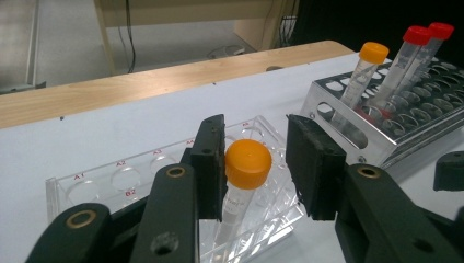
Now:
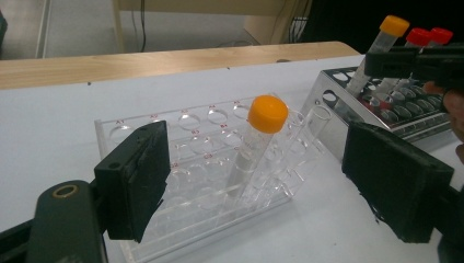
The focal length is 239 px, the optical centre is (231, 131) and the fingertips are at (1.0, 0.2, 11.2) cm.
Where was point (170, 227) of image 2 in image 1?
out of view
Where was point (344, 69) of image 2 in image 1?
[337, 77]
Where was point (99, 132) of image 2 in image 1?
[50, 195]
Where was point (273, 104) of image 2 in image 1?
[252, 153]
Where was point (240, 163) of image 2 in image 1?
[224, 218]
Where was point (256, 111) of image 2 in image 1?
[233, 165]
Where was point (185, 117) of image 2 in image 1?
[158, 160]
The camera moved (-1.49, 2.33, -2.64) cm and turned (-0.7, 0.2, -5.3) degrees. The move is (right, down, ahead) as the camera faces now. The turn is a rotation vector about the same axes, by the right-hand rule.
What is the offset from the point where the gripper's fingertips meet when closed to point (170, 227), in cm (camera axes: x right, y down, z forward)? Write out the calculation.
Match in image 1: out of view, so can't triangulate
Depth ≈ 18.4 cm
Right of the camera = (x − centre x) × depth ÷ focal length = (170 − 231) × 18.4 ÷ 239 = -4.7 cm
Down from the camera = (y − centre y) × depth ÷ focal length = (227 − 131) × 18.4 ÷ 239 = 7.4 cm
Offset = (right, down, depth) − fingertips = (-4.7, 7.4, 18.4) − (1.0, 0.2, 11.2) = (-5.7, 7.2, 7.2) cm
Would closing now pinch that exact spot? no
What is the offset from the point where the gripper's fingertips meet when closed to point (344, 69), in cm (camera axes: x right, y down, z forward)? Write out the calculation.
Match in image 1: (337, 77)
Lens distortion: small
With the camera's turn undone = (337, 77) rotated by (0.7, -0.2, 5.3) degrees = (341, 84)
Parallax in y = 84 − 69 = 15 px
Pixels from centre = 84 − 131 = -47 px
Depth = (focal length × move down − pixels from centre × move ahead) ÷ parallax = (239 × 2.33 − (-47) × (-2.64)) ÷ 15 = (556.87 − 124.08) ÷ 15 = 432.79 ÷ 15 = 28.9 cm
Right of the camera = (x − centre x) × depth ÷ focal length = (344 − 231) × 28.9 ÷ 239 = 13.7 cm
Down from the camera = (y − centre y) × depth ÷ focal length = (69 − 131) × 28.9 ÷ 239 = -7.5 cm
Offset = (right, down, depth) − fingertips = (13.7, -7.5, 28.9) − (1.0, 0.2, 11.2) = (12.7, -7.7, 17.7) cm
Would closing now pinch that exact spot? no
